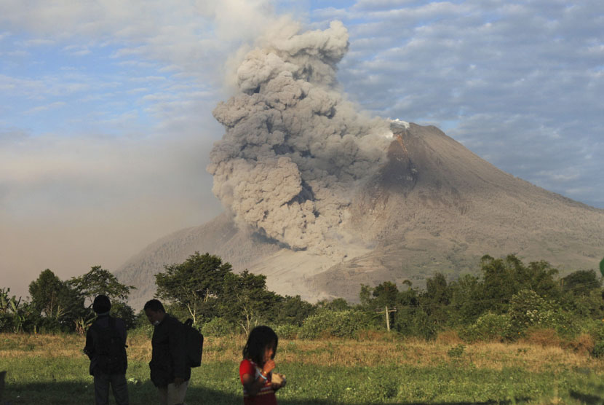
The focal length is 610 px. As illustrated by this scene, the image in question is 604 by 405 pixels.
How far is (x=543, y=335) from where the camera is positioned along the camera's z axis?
76.6 feet

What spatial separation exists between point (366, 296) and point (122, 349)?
48.6 metres

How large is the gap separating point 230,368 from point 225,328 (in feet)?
75.5

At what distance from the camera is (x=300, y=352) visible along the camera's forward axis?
815 inches

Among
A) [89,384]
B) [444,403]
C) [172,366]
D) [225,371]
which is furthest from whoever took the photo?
[225,371]

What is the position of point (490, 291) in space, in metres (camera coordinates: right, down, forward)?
(11.52, 5.44, 37.34)

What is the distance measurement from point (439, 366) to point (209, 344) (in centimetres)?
1103

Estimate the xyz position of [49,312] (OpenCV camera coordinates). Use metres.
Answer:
(-15.18, 6.64, 36.84)

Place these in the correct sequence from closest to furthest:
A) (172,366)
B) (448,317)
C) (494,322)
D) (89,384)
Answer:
(172,366) < (89,384) < (494,322) < (448,317)

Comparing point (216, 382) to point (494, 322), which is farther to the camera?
point (494, 322)

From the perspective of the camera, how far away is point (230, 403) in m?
11.3

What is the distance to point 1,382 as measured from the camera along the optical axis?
6422 millimetres

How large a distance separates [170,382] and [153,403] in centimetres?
428

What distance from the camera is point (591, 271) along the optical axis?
215 ft

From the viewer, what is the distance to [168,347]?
24.5ft

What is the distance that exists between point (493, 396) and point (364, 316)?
20.9m

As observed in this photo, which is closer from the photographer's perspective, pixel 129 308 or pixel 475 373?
pixel 475 373

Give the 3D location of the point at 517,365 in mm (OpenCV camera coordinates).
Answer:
(5688, 4302, 16188)

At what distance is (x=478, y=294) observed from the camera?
37469 mm

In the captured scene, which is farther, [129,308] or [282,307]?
[282,307]

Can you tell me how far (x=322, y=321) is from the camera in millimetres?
31109

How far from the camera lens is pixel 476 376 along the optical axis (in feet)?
46.9

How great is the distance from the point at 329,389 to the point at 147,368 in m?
5.90
